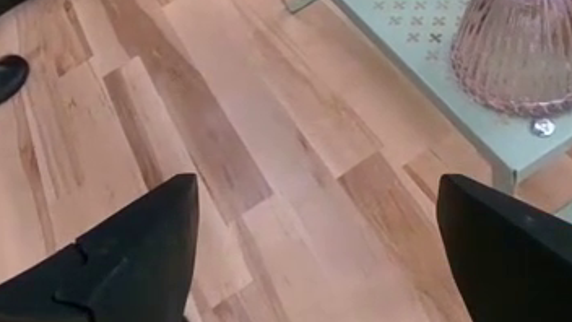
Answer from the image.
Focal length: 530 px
- forward gap from the jaw tips along the gripper's pointing direction to the rack at pixel (423, 18): 0.177 m.
- the rack at pixel (423, 18) left/right of gripper: Right.
